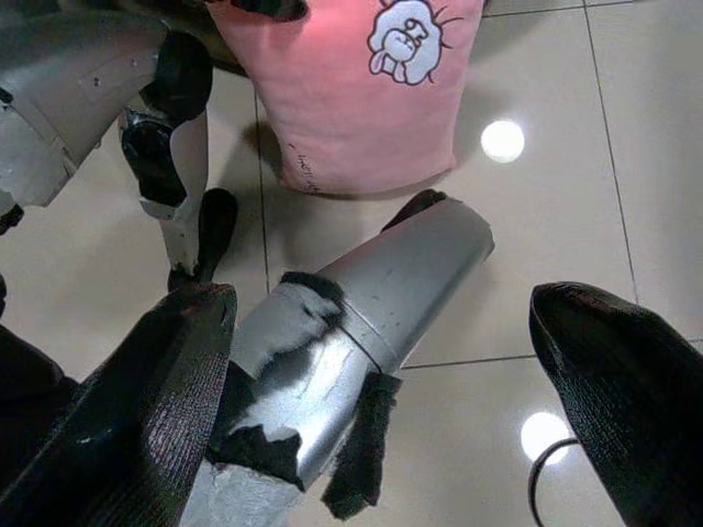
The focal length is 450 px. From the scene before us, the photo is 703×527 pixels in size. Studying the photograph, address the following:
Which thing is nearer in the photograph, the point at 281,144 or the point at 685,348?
the point at 685,348

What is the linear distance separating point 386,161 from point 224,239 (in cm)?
28.8

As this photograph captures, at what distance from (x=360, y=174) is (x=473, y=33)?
0.231 m

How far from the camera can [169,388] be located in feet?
0.221

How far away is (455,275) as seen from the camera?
0.263 metres

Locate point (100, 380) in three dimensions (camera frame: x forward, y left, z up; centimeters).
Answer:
(6.6, 3.6, -1.8)

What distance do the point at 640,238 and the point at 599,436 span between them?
734 mm

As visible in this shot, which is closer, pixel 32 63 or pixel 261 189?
pixel 32 63

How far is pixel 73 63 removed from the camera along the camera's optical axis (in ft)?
1.023

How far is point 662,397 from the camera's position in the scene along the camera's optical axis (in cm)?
6.3

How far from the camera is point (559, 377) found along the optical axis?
0.300 ft

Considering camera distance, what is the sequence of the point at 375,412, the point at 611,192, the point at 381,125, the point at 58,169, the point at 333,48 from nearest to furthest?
the point at 375,412
the point at 58,169
the point at 333,48
the point at 381,125
the point at 611,192

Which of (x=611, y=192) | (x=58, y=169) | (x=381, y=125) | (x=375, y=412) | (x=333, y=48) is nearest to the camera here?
(x=375, y=412)

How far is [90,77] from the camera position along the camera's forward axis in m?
0.327

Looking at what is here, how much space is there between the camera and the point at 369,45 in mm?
402

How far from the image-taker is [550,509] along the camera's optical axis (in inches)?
24.85

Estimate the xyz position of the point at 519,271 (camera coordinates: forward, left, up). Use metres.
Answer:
(0.678, -0.262, -0.020)

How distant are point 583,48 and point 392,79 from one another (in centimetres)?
49.7

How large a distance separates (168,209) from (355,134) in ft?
0.782

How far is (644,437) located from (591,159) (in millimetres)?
751

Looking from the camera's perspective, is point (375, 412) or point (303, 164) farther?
point (303, 164)

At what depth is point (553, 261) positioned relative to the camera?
681mm

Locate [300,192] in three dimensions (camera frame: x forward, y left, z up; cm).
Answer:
(71.4, 7.7, 10.6)
